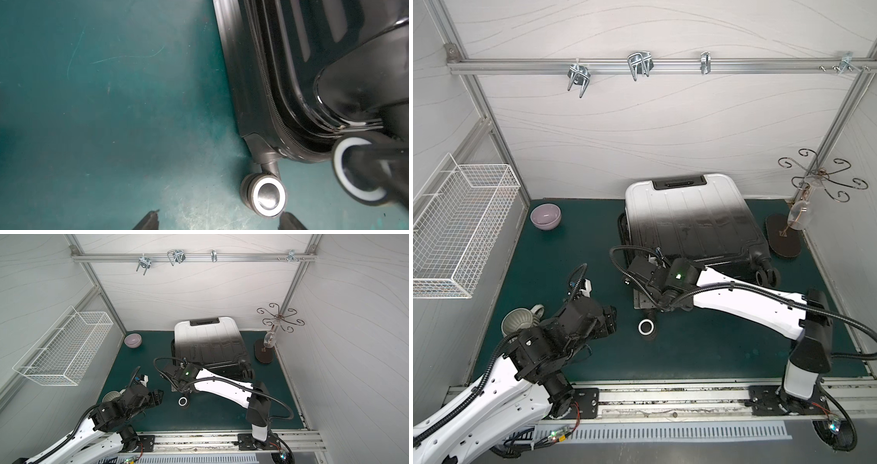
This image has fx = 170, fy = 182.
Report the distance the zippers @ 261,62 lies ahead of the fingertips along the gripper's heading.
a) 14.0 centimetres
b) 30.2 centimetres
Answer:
a
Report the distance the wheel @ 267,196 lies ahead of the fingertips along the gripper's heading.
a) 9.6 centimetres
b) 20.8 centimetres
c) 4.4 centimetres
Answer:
a
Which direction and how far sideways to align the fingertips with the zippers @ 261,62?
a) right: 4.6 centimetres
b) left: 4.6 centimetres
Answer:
a
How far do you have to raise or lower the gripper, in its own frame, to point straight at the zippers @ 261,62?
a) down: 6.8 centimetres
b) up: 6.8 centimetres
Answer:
b
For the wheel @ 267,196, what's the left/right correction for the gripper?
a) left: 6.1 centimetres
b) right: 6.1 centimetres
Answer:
b
